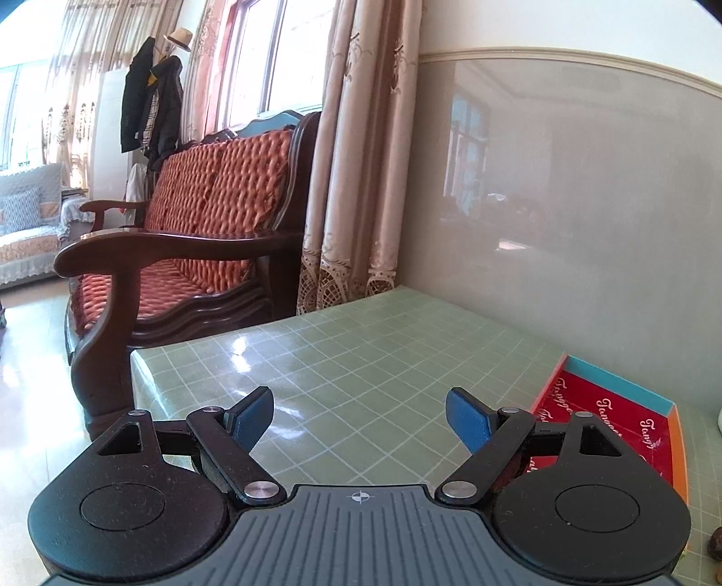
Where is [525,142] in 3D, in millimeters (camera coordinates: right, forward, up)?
(300, 504, 308)

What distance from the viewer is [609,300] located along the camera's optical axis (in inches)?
17.83

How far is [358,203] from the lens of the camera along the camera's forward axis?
0.664m

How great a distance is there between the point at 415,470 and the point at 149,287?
93.7 cm

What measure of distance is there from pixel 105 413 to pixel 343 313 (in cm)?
54.8

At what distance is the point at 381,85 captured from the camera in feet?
1.904

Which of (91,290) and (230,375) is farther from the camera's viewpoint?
(91,290)

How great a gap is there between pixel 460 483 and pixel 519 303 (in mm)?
581

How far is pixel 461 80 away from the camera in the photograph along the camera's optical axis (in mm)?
555

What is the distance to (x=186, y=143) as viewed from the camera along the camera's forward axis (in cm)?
152.8

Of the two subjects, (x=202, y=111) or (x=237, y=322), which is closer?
(x=237, y=322)

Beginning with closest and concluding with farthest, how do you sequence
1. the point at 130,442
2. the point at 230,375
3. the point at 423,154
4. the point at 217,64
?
the point at 130,442, the point at 230,375, the point at 423,154, the point at 217,64

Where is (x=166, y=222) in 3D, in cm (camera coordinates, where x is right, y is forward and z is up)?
(-88.8, 132.3, 40.6)

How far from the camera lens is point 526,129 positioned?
0.496 metres

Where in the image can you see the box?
(605, 419)

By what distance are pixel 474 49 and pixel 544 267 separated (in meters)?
0.474

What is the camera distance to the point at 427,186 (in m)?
0.667

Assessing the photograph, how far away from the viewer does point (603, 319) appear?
0.463 meters
